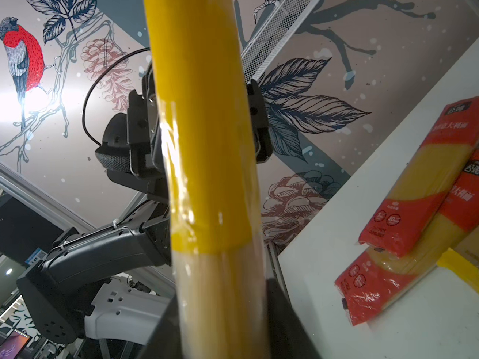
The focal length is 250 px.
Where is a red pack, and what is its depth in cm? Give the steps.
Position in the image: (398, 222)
Edge pixels: (413, 156), (453, 182)
Size in the image = √((453 - 413)² + (182 - 156)²) = 48 px
Physical size ≈ 6.9 cm
Distance from the camera = focal length × physical size / size in the image = 250 × 6.9 / 48 = 35.9 cm
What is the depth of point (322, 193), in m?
0.668
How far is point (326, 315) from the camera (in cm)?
41.9
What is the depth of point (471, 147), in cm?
35.5
